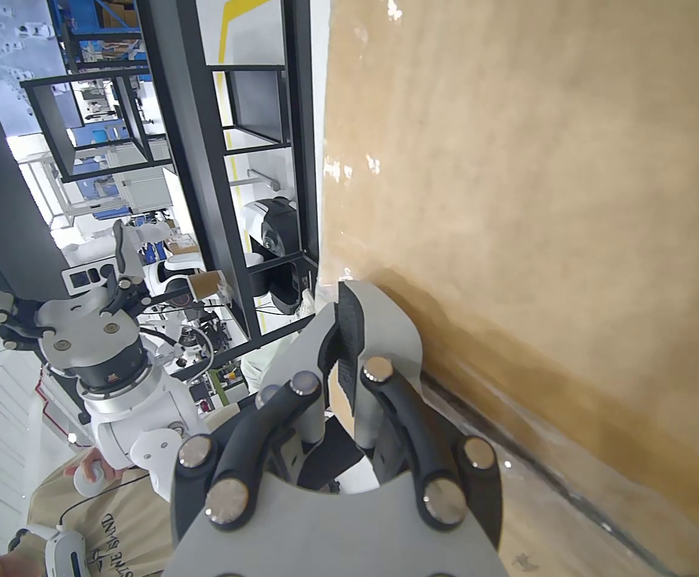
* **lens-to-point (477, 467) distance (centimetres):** 6
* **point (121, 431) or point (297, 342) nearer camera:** point (297, 342)
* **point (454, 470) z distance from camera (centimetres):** 6
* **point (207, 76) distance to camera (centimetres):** 39
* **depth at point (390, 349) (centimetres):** 9
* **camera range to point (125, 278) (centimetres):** 25
